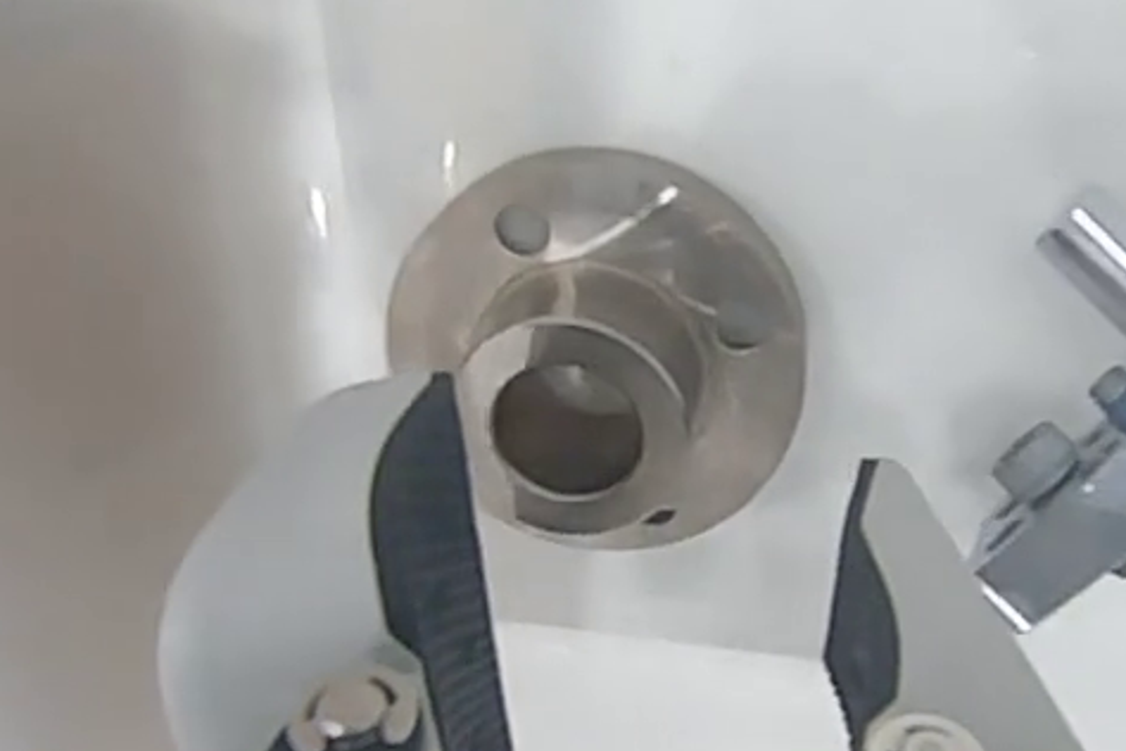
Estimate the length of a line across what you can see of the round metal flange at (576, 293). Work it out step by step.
Real span ≈ 5.3 cm
Edge pixels: (499, 169), (718, 522)
Span in pixels = √((718 - 499)² + (522 - 169)²) = 415 px
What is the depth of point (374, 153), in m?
0.14
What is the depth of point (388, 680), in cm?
9.6
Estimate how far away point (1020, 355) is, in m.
0.14
